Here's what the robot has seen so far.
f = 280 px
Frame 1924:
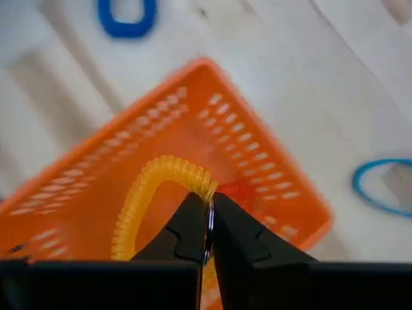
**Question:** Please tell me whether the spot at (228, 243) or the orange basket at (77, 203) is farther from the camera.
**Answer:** orange basket at (77, 203)

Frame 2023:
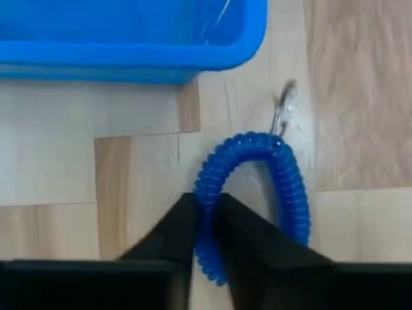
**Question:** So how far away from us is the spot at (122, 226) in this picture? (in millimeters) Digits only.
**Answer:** 102

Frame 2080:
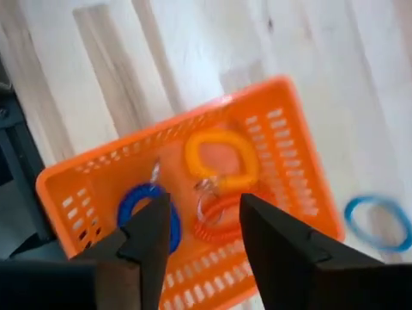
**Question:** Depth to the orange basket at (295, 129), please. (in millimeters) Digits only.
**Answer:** 177

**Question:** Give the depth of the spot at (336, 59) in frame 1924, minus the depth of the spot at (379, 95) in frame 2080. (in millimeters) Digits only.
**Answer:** -38

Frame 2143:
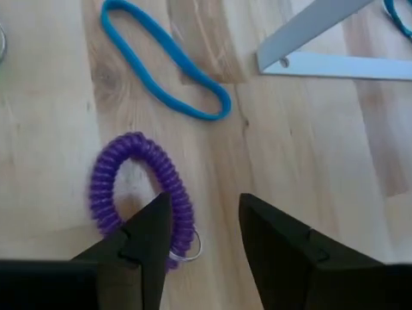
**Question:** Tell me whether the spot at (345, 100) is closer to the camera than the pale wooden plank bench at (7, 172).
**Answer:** no

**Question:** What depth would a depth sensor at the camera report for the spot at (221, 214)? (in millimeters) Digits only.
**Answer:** 144

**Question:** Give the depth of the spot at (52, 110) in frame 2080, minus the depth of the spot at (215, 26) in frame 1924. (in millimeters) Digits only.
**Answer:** -28

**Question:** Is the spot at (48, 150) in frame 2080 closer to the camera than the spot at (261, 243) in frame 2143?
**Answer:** no

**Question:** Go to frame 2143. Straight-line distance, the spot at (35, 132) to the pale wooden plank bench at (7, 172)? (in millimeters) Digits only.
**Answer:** 20

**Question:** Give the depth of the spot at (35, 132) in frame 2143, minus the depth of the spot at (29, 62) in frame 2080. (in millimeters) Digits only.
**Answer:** -70

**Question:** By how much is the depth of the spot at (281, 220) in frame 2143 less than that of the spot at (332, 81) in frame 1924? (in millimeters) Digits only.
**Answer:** 140

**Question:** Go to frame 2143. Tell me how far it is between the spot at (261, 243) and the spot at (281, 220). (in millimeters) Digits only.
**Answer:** 10

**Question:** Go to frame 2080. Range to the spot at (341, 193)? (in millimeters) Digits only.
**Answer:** 252

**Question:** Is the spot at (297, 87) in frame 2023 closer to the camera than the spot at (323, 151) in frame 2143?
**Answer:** yes

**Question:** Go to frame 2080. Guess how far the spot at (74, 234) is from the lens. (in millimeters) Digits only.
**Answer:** 144

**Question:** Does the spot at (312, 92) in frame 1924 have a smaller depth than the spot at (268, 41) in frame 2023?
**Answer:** no

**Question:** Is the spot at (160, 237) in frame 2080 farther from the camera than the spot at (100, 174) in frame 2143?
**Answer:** no

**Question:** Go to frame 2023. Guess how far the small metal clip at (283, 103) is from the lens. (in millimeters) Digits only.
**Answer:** 104

